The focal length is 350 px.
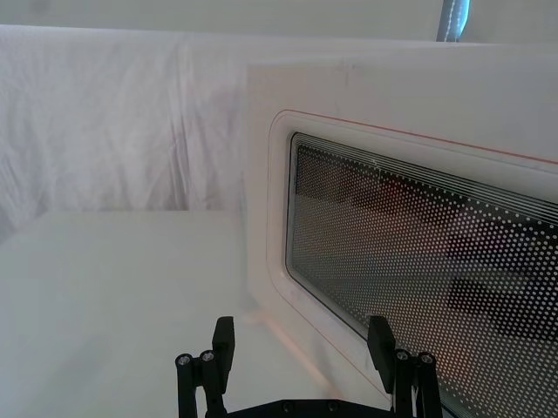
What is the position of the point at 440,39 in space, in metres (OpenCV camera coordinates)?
(0.396, -0.424, 0.851)

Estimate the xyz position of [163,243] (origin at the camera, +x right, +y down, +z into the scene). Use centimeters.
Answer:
(-17.6, 5.0, 51.4)

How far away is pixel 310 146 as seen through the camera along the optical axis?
24.6 centimetres

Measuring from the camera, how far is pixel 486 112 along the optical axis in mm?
141

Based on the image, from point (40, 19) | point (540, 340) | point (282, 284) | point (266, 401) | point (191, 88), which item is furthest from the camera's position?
point (40, 19)

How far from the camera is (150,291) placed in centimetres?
40.4

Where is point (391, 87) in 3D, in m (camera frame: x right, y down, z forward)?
(0.056, -0.063, 0.176)

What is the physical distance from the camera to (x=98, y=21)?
2.620 feet

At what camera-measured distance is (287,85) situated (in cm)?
24.5

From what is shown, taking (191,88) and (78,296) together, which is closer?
(78,296)

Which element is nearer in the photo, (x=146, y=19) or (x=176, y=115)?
(x=176, y=115)

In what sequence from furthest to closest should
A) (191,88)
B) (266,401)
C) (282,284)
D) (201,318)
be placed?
(191,88), (201,318), (282,284), (266,401)

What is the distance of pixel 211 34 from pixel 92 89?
0.749 feet

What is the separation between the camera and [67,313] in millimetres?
363

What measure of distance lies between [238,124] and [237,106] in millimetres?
33

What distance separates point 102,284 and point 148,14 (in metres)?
0.685

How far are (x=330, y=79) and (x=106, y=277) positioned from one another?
0.368 meters

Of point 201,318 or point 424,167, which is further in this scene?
point 201,318

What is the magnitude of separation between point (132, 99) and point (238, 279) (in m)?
0.397

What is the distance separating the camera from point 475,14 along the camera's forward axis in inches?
33.77

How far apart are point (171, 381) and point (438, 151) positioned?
0.270 metres

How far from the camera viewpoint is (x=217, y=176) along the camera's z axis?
2.219ft

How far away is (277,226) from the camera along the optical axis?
0.299 meters
